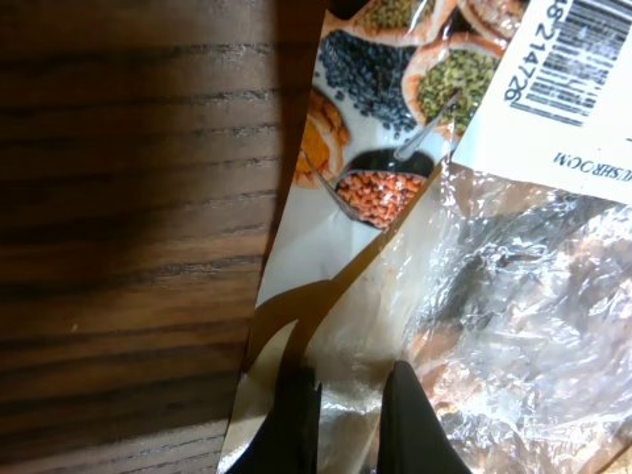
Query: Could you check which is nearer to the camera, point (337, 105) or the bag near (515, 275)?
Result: point (337, 105)
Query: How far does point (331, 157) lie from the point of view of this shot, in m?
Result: 0.078 metres
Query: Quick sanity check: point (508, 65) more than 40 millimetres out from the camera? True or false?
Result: true
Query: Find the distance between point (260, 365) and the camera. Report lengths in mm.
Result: 91 millimetres
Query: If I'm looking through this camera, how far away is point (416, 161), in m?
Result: 0.082 metres
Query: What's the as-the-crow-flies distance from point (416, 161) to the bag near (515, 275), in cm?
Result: 4.2 centimetres
